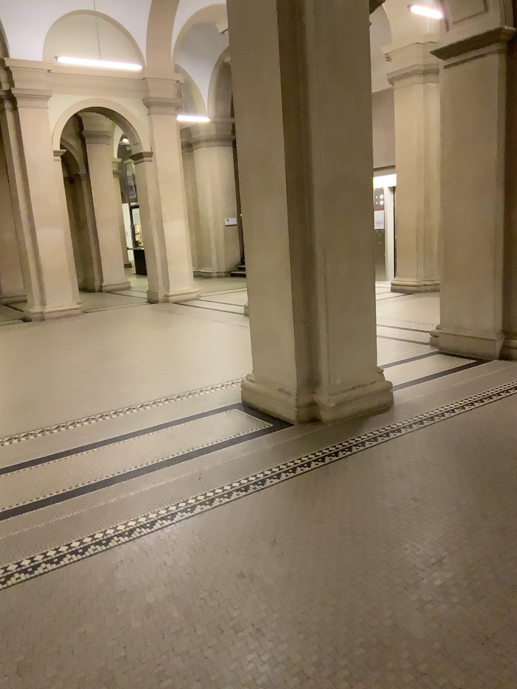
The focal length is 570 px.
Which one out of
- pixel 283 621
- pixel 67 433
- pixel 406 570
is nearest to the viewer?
pixel 283 621

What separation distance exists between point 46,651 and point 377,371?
11.0 feet

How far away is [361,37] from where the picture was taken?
13.9 ft

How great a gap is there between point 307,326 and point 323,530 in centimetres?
192

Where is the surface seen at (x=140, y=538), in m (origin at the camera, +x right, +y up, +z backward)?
(-0.61, -1.04, -2.97)

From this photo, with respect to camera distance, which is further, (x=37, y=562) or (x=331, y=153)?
(x=331, y=153)

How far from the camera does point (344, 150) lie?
431 centimetres

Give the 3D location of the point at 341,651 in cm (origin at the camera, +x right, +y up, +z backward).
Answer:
(31, -115, -210)

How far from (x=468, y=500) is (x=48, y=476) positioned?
2.63 meters

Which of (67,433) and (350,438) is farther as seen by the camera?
(67,433)

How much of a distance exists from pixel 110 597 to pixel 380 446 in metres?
2.10

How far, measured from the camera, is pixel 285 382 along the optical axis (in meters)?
4.60

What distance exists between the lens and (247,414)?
4867 mm

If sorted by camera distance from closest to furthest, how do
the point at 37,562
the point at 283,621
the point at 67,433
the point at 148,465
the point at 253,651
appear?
the point at 253,651
the point at 283,621
the point at 37,562
the point at 148,465
the point at 67,433

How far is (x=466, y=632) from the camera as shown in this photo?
85.2 inches

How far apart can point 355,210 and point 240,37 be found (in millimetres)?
1531

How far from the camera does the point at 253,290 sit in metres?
4.78

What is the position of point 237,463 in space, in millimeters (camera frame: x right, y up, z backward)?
(-137, -848, -3855)

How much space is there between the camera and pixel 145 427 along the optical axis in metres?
4.68

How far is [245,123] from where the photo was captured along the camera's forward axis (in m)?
4.39

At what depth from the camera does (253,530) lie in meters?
2.99

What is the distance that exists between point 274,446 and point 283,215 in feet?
5.79

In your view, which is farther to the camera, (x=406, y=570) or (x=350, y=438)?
(x=350, y=438)
